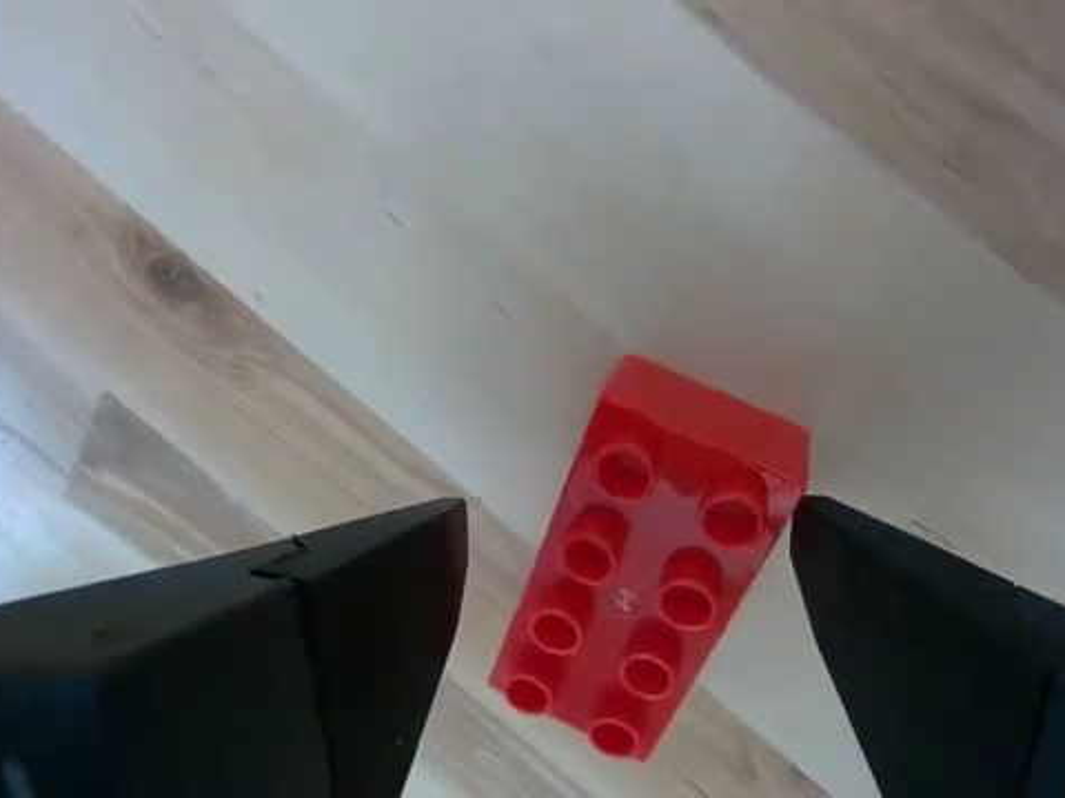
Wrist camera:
1. The loose red brick at (x=653, y=564) is how far from the camera?
The loose red brick at (x=653, y=564) sits about 10.6 cm away.
2. Can you estimate how long the loose red brick at (x=653, y=564) is?
Approximately 6.0 cm.
3. Tell me how wide the loose red brick at (x=653, y=564) is.
I'd estimate 3.0 cm.
